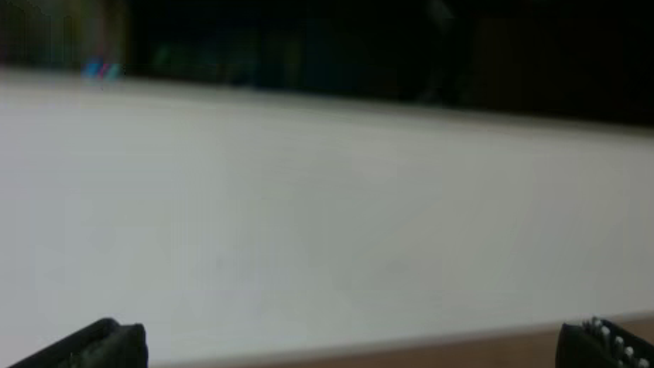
In camera coordinates, the spot at [157, 200] has a depth of 605 mm.
The distance of the spot at [462, 238] from the spot at [302, 355] is about 316 mm.
The distance between the lens and the spot at [462, 238] is 753 mm.
The spot at [420, 70] has a depth from the camera of 770 mm.
Relative to the camera, the spot at [10, 183] sits at a depth of 555 mm.
